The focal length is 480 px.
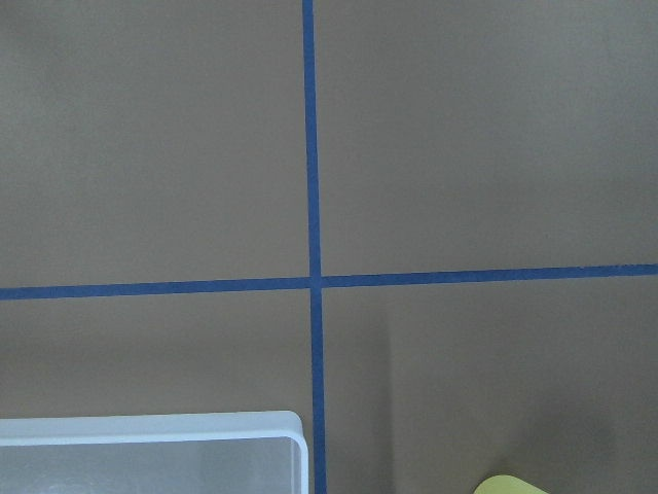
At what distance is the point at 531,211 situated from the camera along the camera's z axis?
1.388 feet

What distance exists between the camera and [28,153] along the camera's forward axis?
42.2cm

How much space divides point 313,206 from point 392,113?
0.364ft

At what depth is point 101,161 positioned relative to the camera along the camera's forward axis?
422 millimetres

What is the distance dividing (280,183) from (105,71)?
19.0cm

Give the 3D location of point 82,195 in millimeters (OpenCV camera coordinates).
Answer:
(-216, -48, 419)

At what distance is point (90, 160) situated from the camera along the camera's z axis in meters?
0.42

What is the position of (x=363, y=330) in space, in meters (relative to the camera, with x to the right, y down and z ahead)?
(0.029, 0.069, 0.410)

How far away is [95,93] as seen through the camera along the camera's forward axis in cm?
42.9

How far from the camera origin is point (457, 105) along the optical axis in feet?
1.42

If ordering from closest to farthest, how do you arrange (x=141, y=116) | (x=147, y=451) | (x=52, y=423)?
(x=52, y=423) → (x=147, y=451) → (x=141, y=116)

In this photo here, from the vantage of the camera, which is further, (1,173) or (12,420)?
(1,173)

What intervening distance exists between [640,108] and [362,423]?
0.38 meters

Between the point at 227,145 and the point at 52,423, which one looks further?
the point at 227,145

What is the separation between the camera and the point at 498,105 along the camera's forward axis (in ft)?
1.42

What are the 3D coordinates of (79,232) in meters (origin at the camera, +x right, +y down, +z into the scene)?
(-0.217, -0.015, 0.415)

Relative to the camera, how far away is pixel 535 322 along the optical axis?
1.352 feet

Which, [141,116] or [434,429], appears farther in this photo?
[141,116]

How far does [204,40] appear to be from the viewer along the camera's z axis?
0.44m

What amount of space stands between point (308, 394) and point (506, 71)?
338 mm

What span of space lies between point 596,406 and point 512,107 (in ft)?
0.89

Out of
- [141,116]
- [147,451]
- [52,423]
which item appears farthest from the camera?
[141,116]

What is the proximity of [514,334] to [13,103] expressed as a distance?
1.599 feet
